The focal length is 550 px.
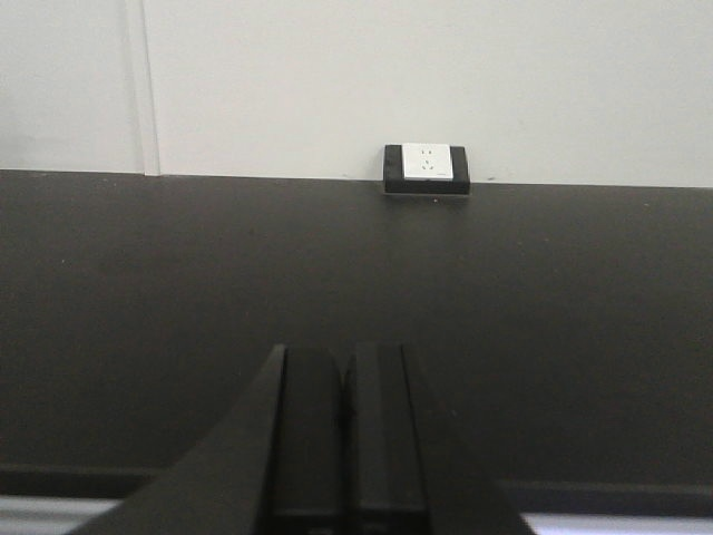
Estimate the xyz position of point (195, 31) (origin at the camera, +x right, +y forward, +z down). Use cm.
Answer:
(-25.5, 92.5, -35.2)

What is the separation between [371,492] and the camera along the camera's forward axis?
0.240ft

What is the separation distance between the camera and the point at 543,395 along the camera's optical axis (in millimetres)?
424

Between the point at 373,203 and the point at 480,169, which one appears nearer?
the point at 373,203

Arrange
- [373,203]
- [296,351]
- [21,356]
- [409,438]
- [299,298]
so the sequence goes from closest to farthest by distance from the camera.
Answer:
1. [409,438]
2. [296,351]
3. [21,356]
4. [299,298]
5. [373,203]

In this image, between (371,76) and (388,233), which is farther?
(371,76)

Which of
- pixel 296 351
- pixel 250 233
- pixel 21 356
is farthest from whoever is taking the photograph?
pixel 250 233

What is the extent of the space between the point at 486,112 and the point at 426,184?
0.18m

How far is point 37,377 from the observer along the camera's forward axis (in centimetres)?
42.5

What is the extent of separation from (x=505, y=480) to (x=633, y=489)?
7.9 centimetres

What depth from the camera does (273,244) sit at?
0.70 m

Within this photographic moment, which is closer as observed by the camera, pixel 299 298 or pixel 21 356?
pixel 21 356

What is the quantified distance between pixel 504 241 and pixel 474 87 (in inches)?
13.49

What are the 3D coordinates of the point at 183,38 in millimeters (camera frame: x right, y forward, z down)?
(-277, 929, -343)

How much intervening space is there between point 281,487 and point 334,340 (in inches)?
16.22

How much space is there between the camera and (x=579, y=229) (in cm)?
78.5

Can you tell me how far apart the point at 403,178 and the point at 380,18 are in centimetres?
26.6

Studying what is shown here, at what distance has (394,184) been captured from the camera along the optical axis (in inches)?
36.37

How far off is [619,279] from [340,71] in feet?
1.84

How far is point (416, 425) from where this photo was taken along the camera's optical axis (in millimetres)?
88

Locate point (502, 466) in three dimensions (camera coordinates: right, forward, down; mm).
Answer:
(100, 354, 145)

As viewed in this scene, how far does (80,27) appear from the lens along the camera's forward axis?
0.93 m

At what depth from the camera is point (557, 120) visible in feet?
3.16
